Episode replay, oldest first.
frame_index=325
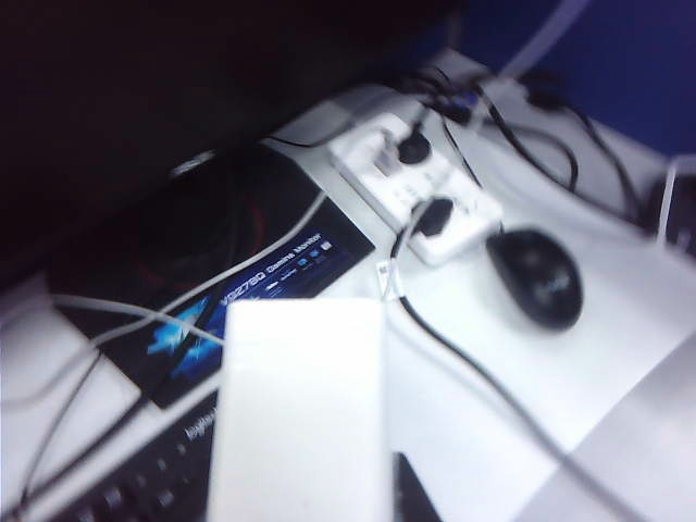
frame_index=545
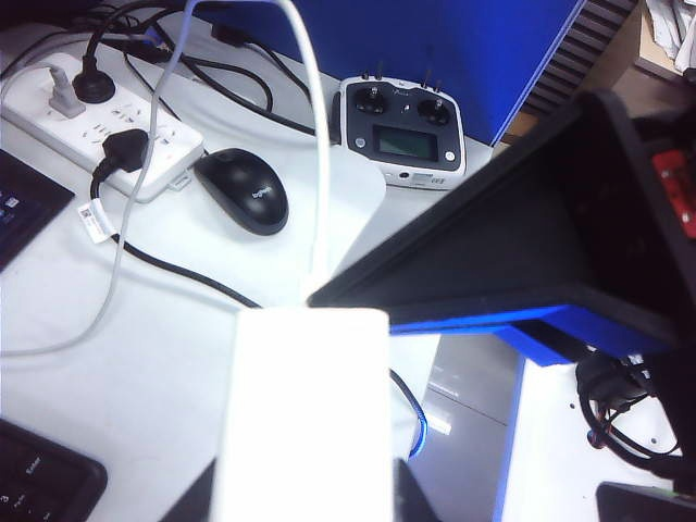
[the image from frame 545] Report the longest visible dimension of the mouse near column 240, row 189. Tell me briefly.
I'd guess 10.1 cm.
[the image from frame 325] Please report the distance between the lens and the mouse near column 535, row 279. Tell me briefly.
It's about 42.3 cm away.
